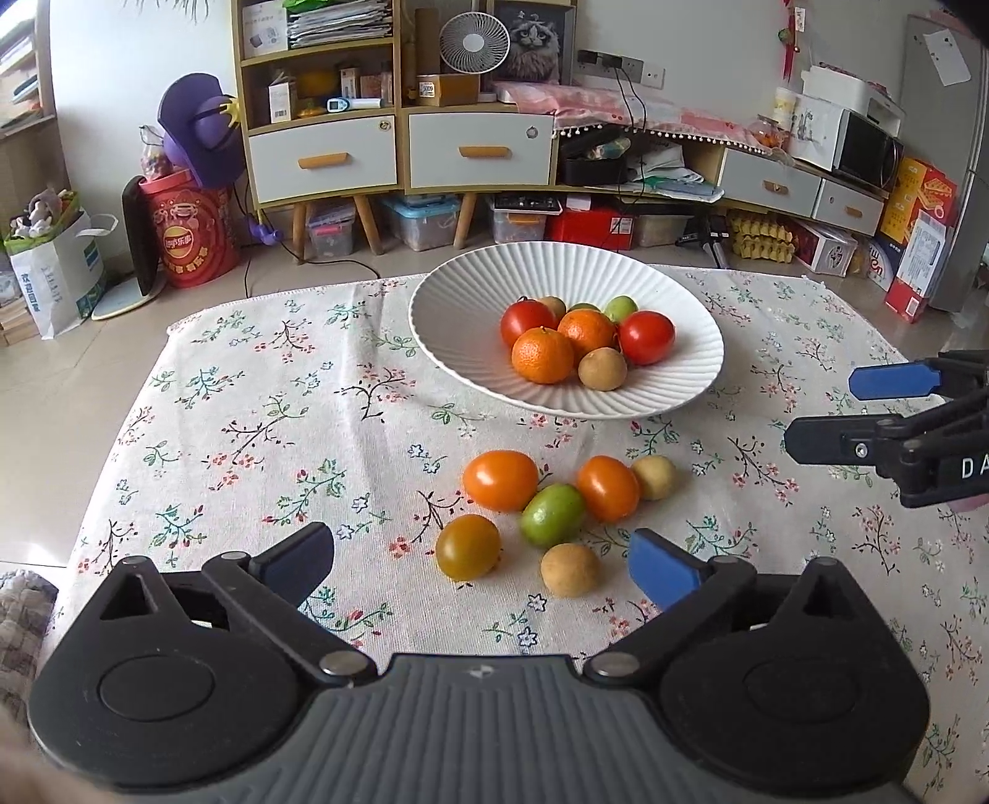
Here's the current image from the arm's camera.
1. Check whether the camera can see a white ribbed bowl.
yes
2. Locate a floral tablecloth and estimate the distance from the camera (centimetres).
(279, 433), 26.4 centimeters
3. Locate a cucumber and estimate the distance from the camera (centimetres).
I don't see a cucumber.
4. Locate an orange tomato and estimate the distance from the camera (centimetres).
(501, 480), 21.7 centimeters
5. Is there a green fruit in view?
yes
